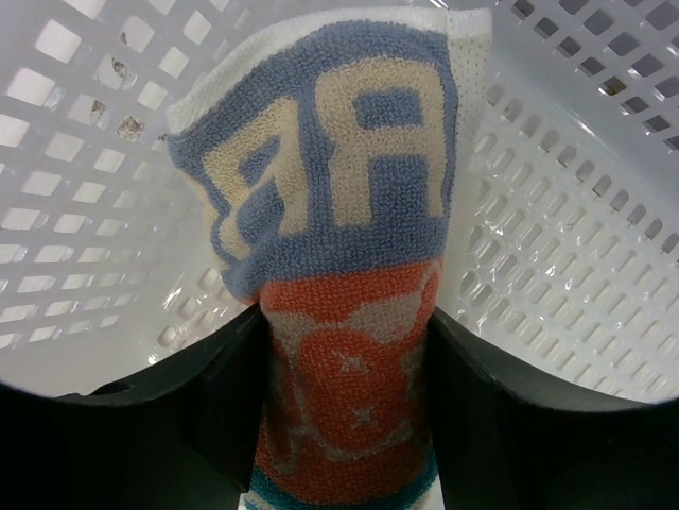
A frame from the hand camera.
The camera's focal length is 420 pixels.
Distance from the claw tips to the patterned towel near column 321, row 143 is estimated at 6.9 cm.
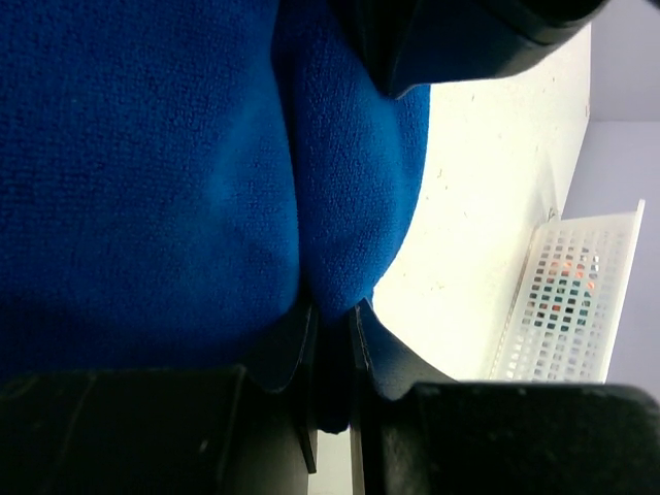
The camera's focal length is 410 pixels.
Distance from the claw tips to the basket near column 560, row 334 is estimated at 37.5 cm.
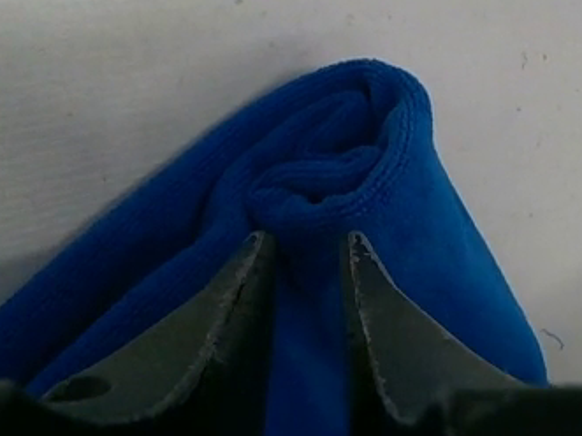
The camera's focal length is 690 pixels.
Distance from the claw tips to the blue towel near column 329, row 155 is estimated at 4.0 cm.
